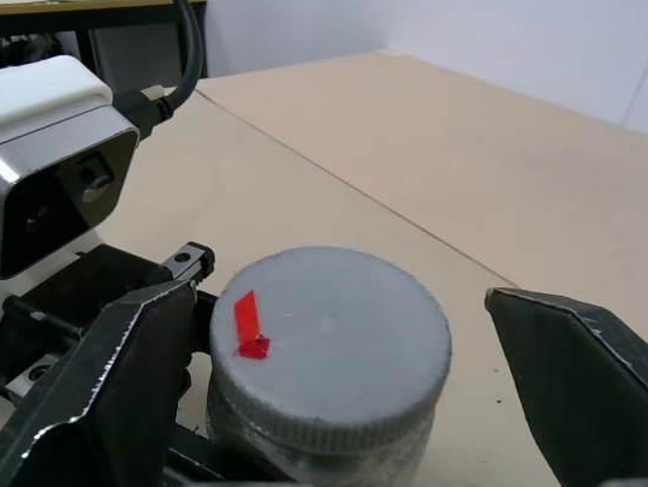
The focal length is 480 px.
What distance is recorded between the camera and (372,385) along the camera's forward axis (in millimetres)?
93

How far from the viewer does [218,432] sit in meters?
0.110

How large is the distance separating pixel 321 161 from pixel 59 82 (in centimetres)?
37.2

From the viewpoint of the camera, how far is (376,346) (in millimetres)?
99

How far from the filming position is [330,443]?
0.089 m

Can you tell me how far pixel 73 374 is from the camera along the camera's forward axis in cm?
6.1

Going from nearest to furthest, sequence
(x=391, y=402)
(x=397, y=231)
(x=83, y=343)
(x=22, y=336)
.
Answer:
(x=83, y=343) → (x=391, y=402) → (x=22, y=336) → (x=397, y=231)

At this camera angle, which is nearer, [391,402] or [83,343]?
[83,343]

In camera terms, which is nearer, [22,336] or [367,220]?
[22,336]

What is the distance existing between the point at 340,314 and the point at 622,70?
0.677 m

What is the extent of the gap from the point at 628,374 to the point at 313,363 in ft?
0.173

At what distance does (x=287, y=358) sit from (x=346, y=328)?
1.5 cm

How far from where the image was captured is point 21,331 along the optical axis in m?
0.138

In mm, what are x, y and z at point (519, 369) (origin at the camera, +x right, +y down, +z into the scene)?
(37, 24, 91)

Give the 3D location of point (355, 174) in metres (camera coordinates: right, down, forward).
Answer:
(0.030, -0.067, 0.466)

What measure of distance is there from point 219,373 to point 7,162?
67 mm

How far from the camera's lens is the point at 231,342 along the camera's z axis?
0.319 ft

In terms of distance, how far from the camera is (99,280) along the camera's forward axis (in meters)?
0.151

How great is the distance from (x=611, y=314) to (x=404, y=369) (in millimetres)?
39

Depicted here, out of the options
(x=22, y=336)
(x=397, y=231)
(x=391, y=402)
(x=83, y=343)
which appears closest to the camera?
(x=83, y=343)

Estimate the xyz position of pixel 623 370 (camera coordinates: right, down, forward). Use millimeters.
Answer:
(41, 17, 65)

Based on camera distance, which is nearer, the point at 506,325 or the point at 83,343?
the point at 83,343

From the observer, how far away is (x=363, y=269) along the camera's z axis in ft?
0.372
